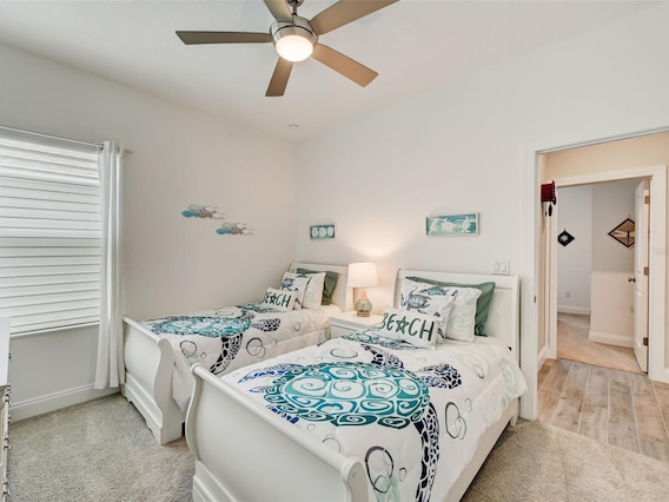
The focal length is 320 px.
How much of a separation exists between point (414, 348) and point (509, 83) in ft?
7.42

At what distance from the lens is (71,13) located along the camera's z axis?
6.51 ft

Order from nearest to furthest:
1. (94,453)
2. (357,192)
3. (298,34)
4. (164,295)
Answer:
(298,34)
(94,453)
(164,295)
(357,192)

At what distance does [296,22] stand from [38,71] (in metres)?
2.32

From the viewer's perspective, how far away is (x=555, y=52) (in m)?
2.44

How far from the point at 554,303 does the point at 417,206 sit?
2.17 m

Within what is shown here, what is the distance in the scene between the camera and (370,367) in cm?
181

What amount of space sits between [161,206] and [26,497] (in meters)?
2.32

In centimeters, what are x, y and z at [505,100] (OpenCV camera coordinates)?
(140, -124, 269)

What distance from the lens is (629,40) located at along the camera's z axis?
86.1 inches

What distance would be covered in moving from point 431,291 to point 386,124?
190 centimetres

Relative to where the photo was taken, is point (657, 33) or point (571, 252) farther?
point (571, 252)

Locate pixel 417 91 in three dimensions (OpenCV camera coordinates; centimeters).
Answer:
(79, -153, 310)

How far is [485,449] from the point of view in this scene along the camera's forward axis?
1900 millimetres

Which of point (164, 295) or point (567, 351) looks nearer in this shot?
point (164, 295)

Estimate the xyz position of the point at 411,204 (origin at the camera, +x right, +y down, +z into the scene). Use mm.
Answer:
(773, -471, 3258)

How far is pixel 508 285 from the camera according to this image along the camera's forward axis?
2587 millimetres

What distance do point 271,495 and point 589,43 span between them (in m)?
3.31

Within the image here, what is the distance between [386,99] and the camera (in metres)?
3.24

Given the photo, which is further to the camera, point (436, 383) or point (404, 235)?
point (404, 235)

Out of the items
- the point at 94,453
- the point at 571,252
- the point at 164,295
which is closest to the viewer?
the point at 94,453

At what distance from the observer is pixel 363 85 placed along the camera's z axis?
2.11 metres

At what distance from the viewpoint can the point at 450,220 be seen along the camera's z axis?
2.97 m
